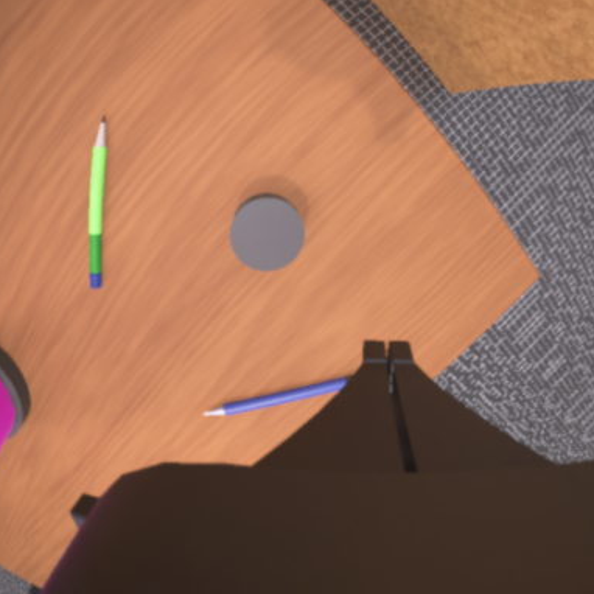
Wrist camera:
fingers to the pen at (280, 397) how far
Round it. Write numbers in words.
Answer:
seventeen centimetres
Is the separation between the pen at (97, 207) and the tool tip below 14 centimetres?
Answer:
no
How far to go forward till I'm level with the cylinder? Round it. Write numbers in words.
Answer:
ten centimetres
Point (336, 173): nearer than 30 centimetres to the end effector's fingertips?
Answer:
yes
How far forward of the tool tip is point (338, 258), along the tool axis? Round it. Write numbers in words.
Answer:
thirteen centimetres
